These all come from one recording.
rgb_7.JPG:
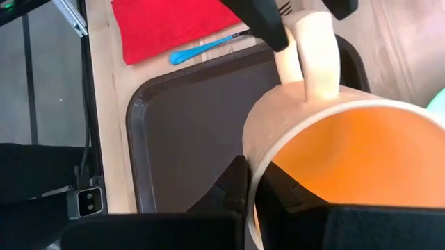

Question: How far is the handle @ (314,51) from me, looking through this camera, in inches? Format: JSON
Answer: {"result_in": 3.1}

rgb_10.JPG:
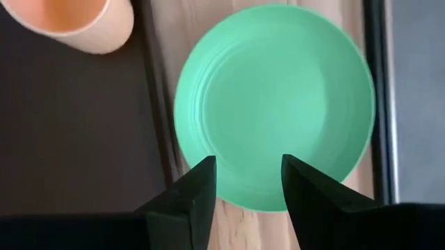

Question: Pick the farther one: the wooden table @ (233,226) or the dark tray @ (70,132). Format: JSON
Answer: {"result": "wooden table"}

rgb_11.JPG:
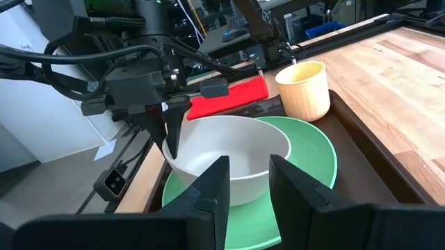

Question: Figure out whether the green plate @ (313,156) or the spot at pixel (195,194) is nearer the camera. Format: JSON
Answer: {"result": "spot at pixel (195,194)"}

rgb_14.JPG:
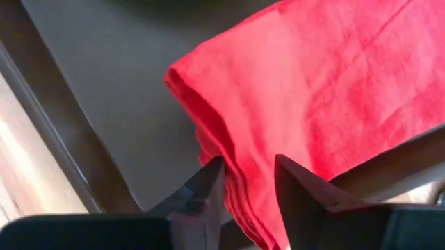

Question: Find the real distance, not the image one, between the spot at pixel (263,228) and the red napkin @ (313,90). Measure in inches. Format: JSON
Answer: {"result_in": 3.3}

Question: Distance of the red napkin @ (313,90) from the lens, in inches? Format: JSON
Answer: {"result_in": 5.4}

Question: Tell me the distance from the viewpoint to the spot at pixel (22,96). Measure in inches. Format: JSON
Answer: {"result_in": 5.5}

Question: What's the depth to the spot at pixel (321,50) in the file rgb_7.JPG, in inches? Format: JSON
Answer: {"result_in": 3.1}

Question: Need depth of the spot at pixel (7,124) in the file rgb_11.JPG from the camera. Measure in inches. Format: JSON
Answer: {"result_in": 121.0}

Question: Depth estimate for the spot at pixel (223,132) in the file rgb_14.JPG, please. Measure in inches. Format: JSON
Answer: {"result_in": 4.2}

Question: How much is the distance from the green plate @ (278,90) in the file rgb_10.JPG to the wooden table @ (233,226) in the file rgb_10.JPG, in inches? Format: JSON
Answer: {"result_in": 7.7}

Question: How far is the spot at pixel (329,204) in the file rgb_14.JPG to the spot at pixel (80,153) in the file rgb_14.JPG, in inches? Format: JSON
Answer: {"result_in": 6.2}

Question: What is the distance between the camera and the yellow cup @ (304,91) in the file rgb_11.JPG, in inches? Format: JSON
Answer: {"result_in": 14.9}

